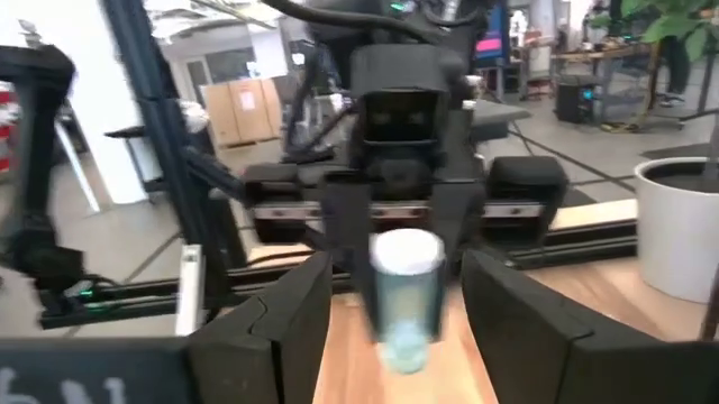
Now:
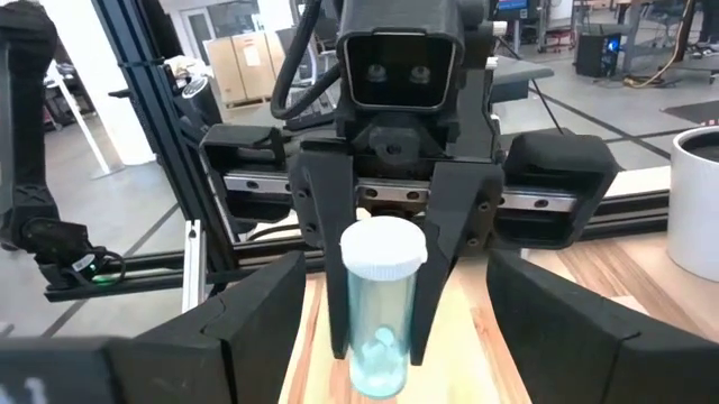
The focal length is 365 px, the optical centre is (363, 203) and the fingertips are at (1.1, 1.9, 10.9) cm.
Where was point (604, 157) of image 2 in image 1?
[558, 171]
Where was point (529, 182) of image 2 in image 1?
[506, 195]
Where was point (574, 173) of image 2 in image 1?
[538, 186]
